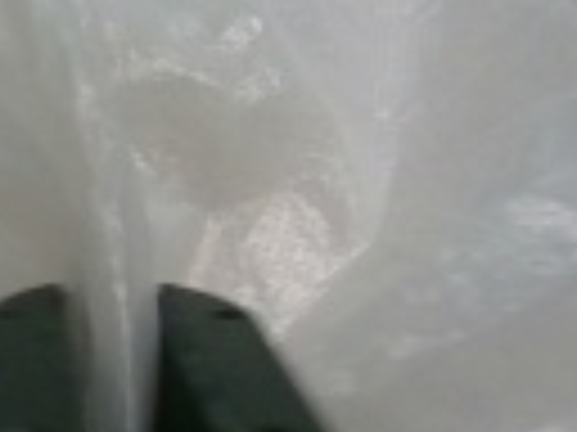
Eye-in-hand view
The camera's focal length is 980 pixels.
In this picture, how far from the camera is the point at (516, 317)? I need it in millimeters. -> Close to 107 mm.
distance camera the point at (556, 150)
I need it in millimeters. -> I'd estimate 121 mm.
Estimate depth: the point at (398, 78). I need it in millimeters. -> 124 mm, roughly.
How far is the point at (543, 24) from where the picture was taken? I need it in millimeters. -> The depth is 133 mm.
